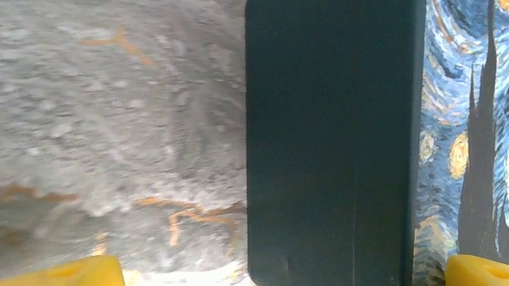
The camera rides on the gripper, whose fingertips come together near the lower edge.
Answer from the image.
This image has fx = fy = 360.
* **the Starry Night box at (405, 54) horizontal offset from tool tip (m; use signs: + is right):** 0.027
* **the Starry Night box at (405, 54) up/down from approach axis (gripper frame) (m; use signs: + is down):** -0.055
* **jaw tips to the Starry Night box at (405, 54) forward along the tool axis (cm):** 0.9
